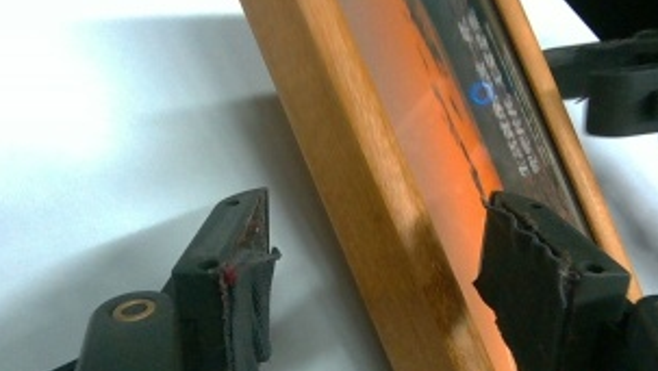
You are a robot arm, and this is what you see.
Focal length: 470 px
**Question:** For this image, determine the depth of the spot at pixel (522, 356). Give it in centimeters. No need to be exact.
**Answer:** 8 cm

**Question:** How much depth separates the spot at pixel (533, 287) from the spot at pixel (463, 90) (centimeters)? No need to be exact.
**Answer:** 7 cm

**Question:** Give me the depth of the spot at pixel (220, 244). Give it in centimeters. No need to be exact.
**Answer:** 8 cm

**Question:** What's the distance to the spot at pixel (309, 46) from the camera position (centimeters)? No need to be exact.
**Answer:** 9 cm

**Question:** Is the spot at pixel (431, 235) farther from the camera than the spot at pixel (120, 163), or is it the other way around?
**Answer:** The spot at pixel (120, 163)

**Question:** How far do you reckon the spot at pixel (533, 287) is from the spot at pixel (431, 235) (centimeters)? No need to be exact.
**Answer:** 2 cm

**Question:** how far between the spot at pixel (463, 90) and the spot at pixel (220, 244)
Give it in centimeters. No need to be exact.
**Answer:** 11 cm

